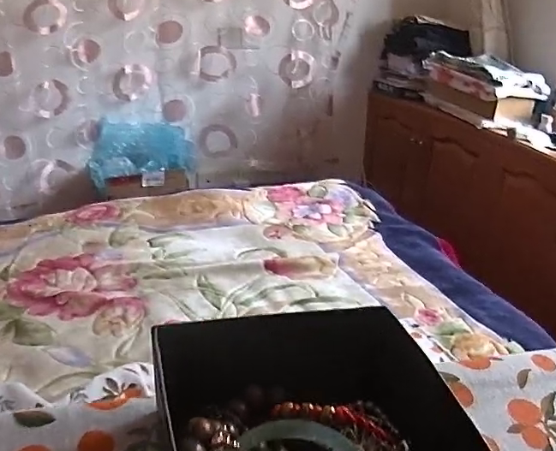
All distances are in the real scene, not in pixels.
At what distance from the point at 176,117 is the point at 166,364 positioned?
6.111 feet

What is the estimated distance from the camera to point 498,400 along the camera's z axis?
0.304m

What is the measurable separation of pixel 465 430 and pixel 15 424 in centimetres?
23.0

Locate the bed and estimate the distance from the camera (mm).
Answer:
[116,281], 992 mm

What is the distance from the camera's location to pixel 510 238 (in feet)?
5.235

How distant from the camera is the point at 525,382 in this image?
0.322 meters

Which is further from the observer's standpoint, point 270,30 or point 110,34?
point 270,30

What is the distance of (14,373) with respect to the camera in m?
0.693

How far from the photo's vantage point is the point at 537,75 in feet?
5.502

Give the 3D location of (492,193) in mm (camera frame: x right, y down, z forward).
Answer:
(705, -141, 1660)

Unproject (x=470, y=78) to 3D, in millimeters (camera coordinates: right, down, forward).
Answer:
(654, -536, 1683)

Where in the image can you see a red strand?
(338, 413)

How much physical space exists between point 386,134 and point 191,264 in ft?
4.492

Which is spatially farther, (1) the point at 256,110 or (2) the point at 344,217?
(1) the point at 256,110

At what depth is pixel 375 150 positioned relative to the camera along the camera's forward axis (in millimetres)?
2277

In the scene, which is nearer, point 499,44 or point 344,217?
point 344,217

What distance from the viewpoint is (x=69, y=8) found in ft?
5.563

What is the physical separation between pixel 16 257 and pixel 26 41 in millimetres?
1006

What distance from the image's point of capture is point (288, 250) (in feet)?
3.848
